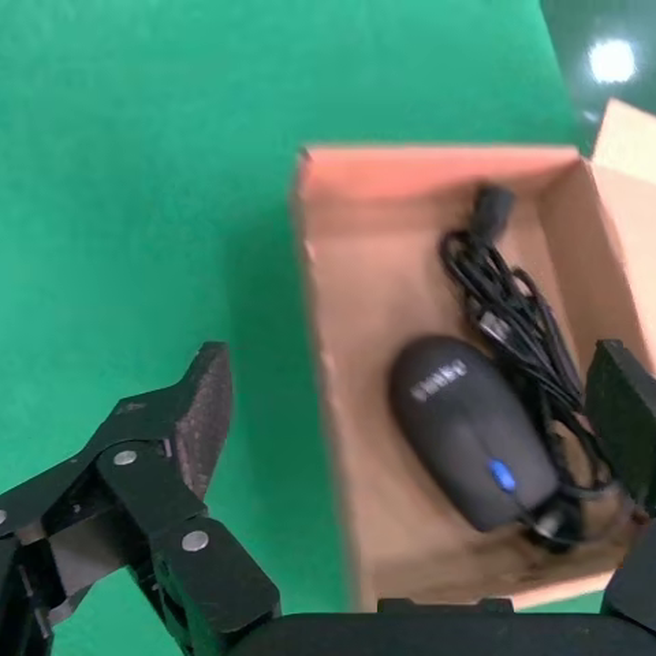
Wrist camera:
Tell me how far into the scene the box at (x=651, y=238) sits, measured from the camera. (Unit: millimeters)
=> 366 mm
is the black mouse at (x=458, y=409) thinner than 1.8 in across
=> nope
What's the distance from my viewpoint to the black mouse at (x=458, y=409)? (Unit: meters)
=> 0.297 m
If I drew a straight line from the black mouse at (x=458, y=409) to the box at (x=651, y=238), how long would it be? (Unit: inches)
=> 6.9 in
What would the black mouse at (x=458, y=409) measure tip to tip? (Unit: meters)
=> 0.105 m
